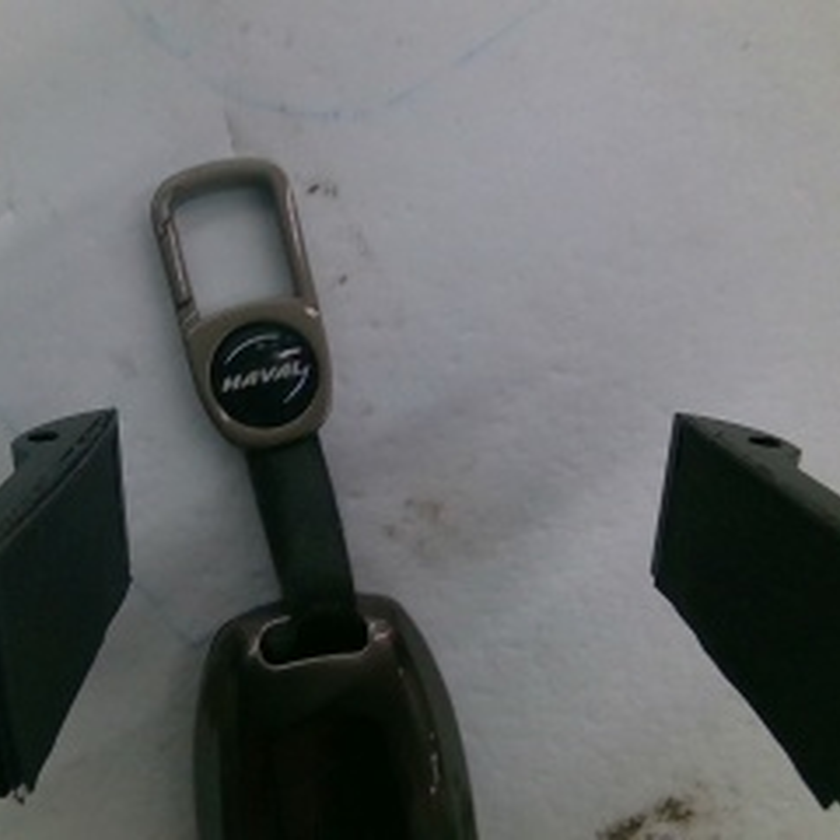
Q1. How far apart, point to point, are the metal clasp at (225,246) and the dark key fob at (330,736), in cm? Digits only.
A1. 7

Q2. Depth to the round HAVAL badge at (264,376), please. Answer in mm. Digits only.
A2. 111

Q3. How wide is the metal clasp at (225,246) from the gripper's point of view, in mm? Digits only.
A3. 21

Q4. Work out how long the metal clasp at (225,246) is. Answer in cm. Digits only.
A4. 4

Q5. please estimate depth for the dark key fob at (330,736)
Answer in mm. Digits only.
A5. 105

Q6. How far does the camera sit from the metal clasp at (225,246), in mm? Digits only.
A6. 118

